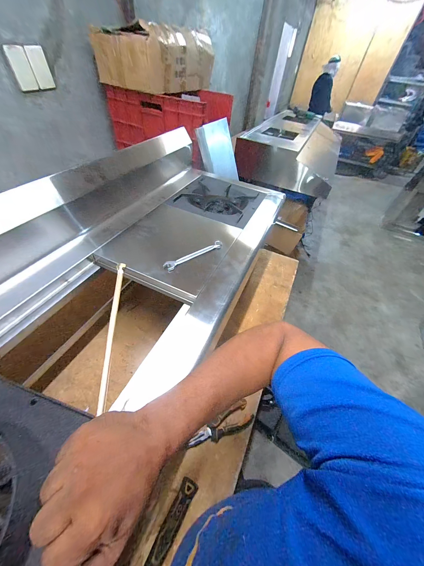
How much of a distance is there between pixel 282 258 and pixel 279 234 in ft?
2.076

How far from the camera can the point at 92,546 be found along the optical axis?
0.149m

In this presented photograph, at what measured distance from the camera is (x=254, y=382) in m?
0.280

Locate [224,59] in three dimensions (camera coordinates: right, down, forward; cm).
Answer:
(11.1, -207.3, 199.2)

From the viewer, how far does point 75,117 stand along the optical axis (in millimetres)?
1008

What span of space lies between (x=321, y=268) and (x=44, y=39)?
2.389 m

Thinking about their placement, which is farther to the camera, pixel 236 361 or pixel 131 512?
pixel 236 361

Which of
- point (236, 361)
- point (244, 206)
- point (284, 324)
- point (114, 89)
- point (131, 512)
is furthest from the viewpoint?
point (114, 89)

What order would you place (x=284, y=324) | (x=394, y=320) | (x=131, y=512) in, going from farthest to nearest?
(x=394, y=320) → (x=284, y=324) → (x=131, y=512)

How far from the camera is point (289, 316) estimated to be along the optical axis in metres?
1.818

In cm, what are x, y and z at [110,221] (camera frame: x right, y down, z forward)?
(-36.3, -21.8, 76.8)

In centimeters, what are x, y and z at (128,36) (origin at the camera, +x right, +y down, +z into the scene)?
(-31.9, -94.0, 81.9)

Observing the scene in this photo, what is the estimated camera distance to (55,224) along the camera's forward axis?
0.618 m

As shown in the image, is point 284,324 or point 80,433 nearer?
point 80,433

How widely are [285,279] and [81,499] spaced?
3.042ft

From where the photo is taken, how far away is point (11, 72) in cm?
76.8

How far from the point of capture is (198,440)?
532 millimetres

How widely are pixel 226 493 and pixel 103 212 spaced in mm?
865

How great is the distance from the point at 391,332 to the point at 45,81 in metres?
2.658

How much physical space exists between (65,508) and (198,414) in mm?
128

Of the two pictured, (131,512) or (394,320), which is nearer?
(131,512)

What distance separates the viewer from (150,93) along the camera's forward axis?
0.947 m

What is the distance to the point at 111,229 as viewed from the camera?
0.774 meters
